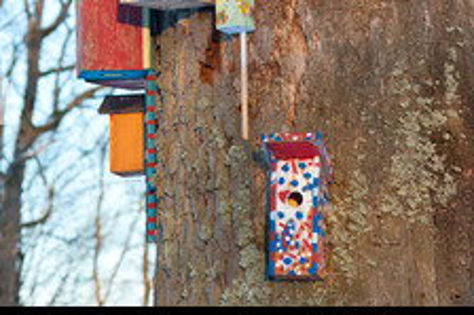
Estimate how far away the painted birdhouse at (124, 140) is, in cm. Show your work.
Opposite edges: (121, 93), (121, 176)
True size ≈ 25.2 cm
Apparent size = 176 − 93 = 83 px
Focal length ≈ 2600 px
Depth = focal length × true size ÷ apparent size = 2600 × 25.2 ÷ 83 = 789.4 cm
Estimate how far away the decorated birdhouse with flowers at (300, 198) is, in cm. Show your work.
Opposite edges: (294, 134), (300, 280)
True size ≈ 33.7 cm
Apparent size = √((300 − 294)² + (280 − 134)²) = 146 px
Depth = focal length × true size ÷ apparent size = 2600 × 33.7 ÷ 146 = 600.1 cm
